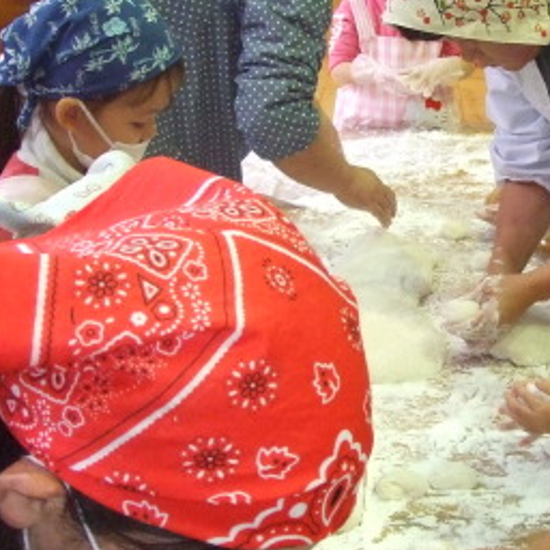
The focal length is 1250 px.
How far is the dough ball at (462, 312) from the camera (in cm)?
182.5
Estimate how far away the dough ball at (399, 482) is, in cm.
144.0
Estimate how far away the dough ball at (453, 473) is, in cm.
146.0
